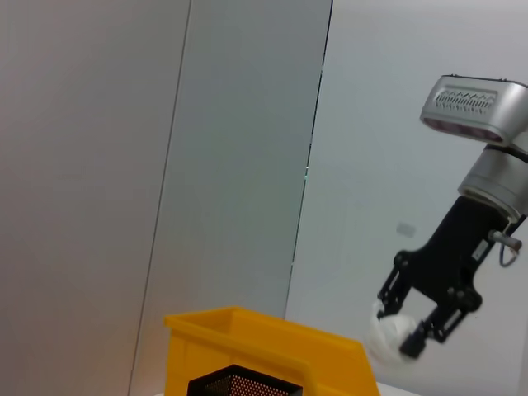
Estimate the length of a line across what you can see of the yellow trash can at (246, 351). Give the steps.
Actual span ≈ 21.8 cm
Endpoints: (169, 351), (364, 351)
Apparent span = 364 - 169 = 195 px
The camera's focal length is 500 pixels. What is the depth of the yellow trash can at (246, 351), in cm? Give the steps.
Depth = focal length * actual span / apparent span = 500 * 21.8 / 195 = 55.9 cm
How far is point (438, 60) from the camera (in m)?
0.875
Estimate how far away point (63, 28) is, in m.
0.464
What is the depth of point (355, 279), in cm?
90.3
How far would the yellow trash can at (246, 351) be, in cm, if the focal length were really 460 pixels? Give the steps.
Depth = focal length * actual span / apparent span = 460 * 21.8 / 195 = 51.4 cm
